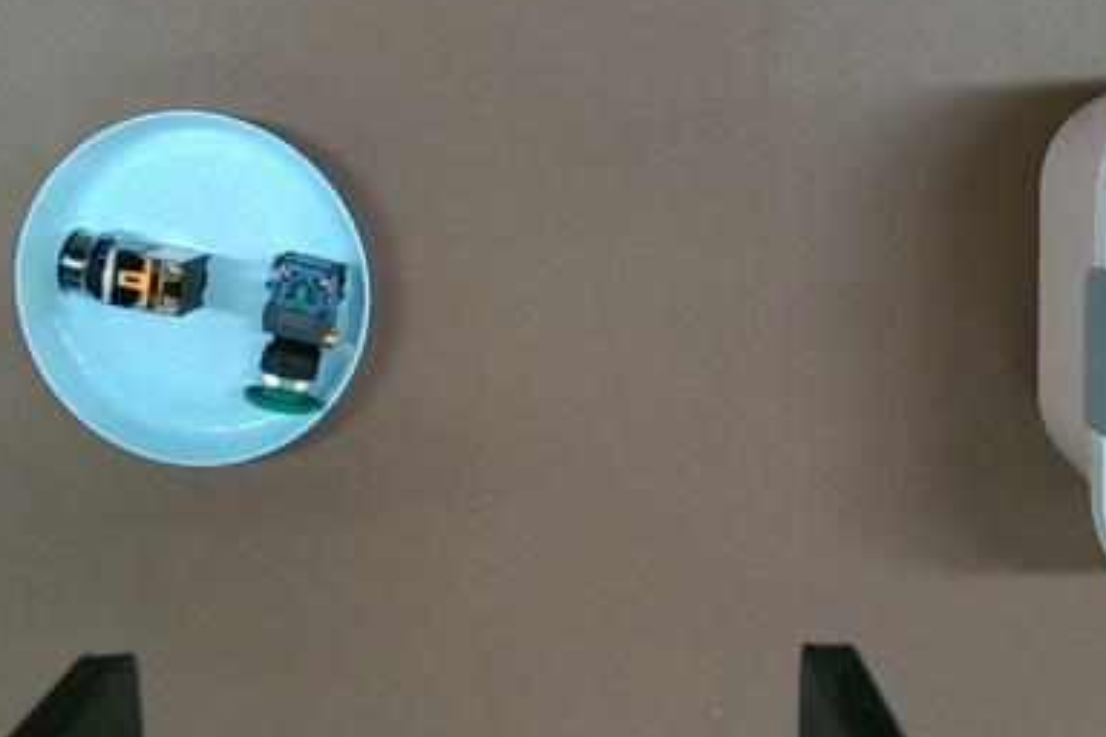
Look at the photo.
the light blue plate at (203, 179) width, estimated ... 0.186 m
